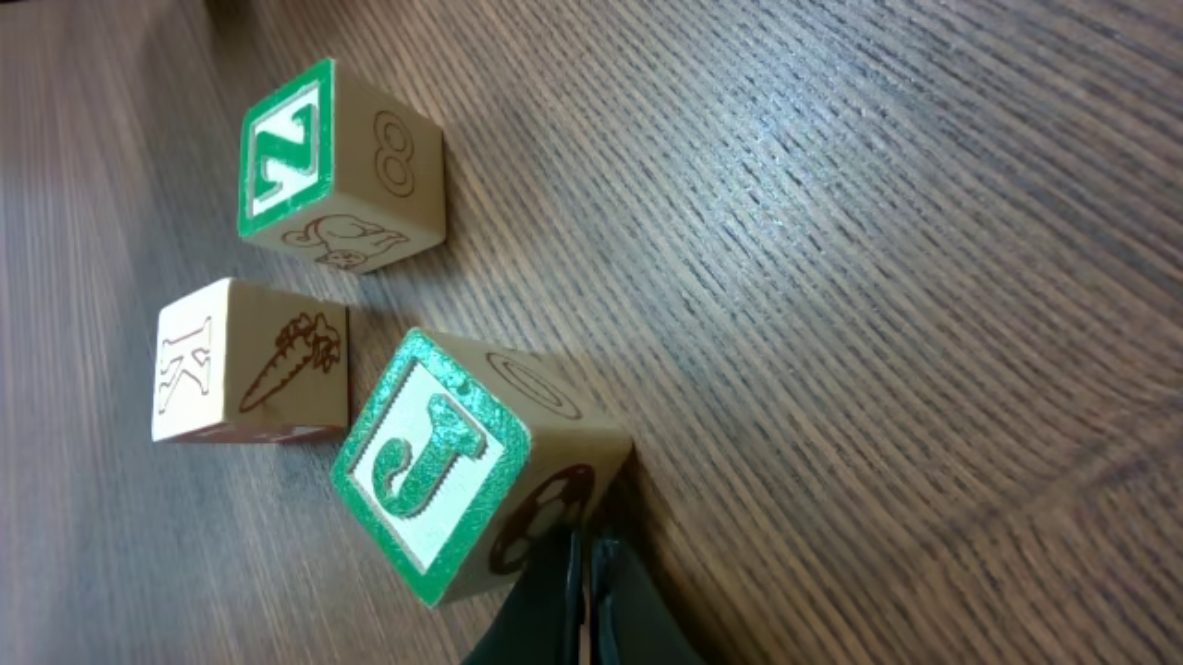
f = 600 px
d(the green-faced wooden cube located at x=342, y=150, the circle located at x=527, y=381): 5.8 cm
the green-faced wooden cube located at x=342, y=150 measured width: 4.1 cm
